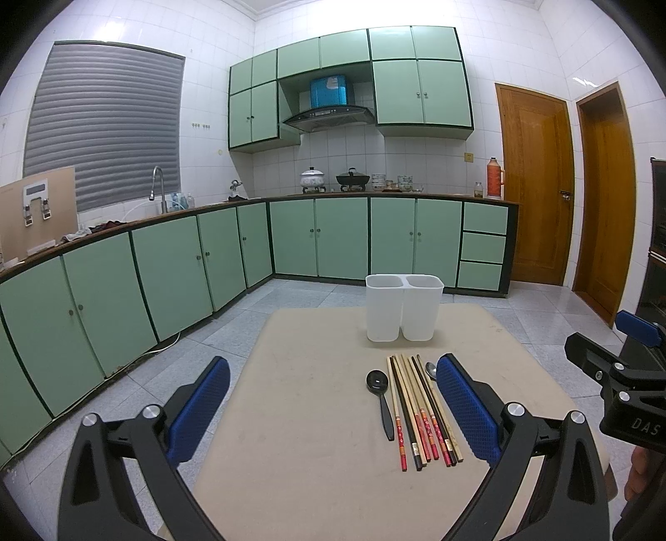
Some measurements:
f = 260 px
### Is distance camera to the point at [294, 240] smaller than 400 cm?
Yes.

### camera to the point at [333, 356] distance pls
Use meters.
0.475 m.

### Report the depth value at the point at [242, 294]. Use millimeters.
2051 mm.

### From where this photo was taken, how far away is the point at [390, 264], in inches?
79.5 in.

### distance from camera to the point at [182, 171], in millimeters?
1798 mm.

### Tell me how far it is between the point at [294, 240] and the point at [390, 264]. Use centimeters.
87.2 cm.

